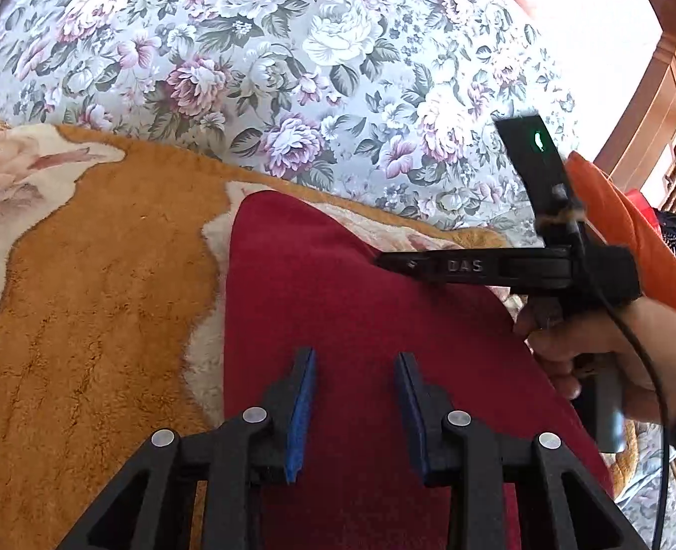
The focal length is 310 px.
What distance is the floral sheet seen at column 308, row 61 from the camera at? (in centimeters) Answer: I'd say 34.0 centimeters.
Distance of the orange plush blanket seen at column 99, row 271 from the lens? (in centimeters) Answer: It's 14.1 centimeters away.
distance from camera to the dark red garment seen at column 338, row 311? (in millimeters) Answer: 140 millimeters from the camera.
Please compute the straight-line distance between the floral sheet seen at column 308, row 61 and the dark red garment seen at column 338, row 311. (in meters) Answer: My estimate is 0.365 meters.
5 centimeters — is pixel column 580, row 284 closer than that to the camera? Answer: no
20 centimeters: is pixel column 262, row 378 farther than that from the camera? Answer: no
